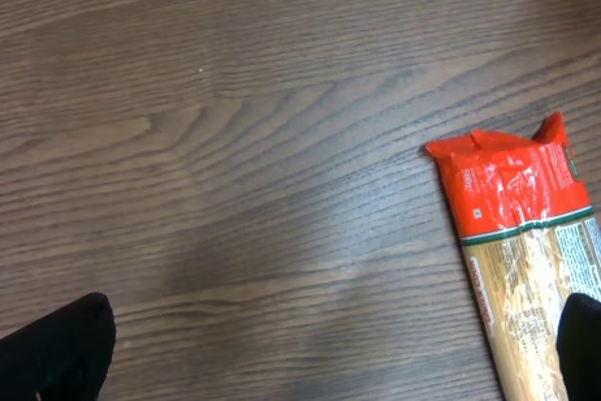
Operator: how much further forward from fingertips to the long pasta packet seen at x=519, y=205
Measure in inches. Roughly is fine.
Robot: 6 inches.
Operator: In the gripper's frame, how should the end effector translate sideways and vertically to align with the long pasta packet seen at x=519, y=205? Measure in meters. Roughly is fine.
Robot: Right 0.11 meters, down 0.06 meters.
